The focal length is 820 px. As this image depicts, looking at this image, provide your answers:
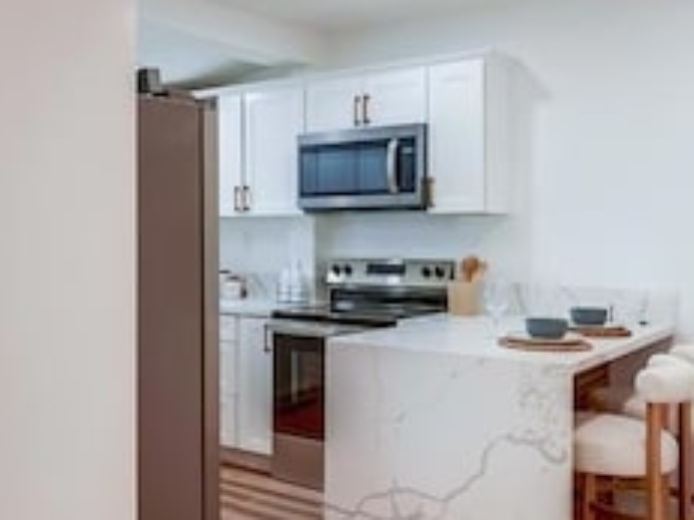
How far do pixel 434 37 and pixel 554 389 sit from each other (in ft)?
8.67

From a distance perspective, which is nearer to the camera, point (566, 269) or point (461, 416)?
point (461, 416)

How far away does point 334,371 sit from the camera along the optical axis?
128 inches

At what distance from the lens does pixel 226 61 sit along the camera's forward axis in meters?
5.25

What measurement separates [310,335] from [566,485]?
204 cm

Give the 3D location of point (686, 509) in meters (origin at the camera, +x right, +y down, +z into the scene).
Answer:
(1.26, 0.94, 3.39)

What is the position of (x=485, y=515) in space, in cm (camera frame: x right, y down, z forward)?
(45, 86, 293)

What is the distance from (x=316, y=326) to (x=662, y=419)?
6.85ft

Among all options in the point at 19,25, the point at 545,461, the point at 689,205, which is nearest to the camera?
the point at 19,25

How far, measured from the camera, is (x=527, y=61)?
14.7 feet

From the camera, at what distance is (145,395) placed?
102 inches

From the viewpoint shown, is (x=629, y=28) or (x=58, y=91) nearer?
(x=58, y=91)

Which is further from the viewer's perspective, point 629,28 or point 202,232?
point 629,28

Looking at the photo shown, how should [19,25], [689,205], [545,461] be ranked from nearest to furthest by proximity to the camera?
[19,25], [545,461], [689,205]

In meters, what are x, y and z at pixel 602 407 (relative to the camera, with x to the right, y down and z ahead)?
(1.02, 0.60, 3.58)

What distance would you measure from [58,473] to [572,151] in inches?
122

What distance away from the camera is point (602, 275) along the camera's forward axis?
429 cm

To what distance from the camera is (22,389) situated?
210 centimetres

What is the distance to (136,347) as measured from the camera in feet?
8.22

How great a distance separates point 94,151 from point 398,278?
2893 millimetres

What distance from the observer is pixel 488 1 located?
178 inches

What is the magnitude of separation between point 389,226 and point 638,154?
149cm

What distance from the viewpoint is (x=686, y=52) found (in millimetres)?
4056
